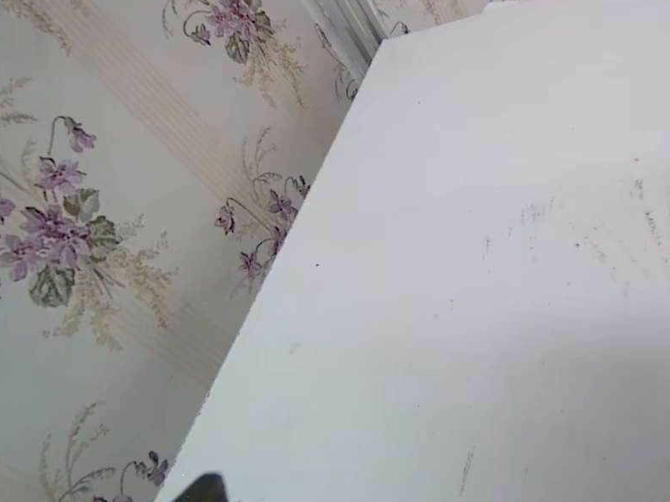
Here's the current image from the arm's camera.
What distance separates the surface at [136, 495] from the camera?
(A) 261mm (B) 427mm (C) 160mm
B

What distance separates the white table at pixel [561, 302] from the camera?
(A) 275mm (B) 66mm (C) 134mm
A

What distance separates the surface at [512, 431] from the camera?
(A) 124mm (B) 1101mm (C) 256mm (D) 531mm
C

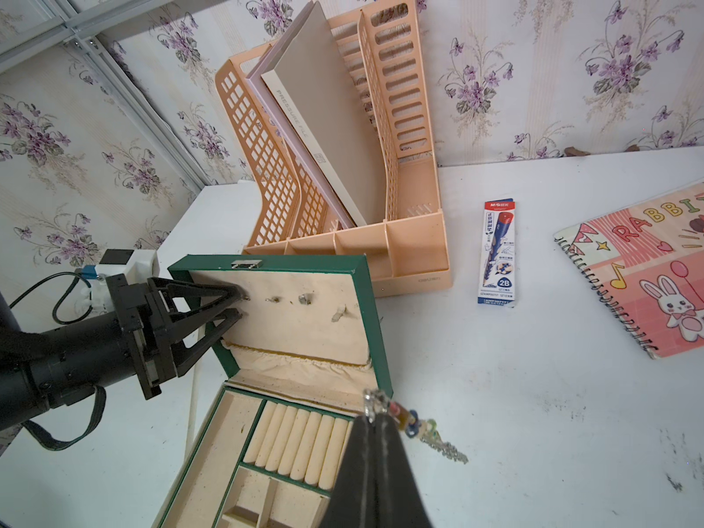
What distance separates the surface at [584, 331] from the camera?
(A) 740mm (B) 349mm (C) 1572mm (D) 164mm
B

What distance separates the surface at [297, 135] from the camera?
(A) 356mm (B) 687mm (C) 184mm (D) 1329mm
A

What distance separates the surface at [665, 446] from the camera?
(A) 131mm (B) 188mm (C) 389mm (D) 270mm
D

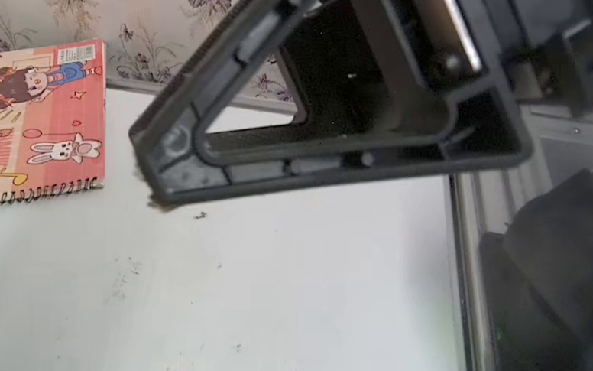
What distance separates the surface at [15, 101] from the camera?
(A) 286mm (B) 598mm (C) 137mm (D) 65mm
B

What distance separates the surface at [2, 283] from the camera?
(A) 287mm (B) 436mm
B

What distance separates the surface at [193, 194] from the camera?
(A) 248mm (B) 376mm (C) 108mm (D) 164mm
C

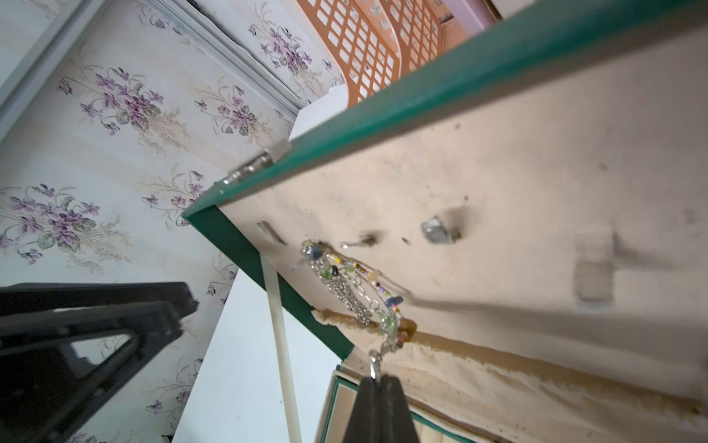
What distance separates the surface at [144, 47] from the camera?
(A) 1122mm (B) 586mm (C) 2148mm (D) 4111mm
B

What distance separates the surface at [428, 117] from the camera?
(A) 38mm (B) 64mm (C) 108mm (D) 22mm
B

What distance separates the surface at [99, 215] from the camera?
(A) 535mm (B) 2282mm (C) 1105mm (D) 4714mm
A

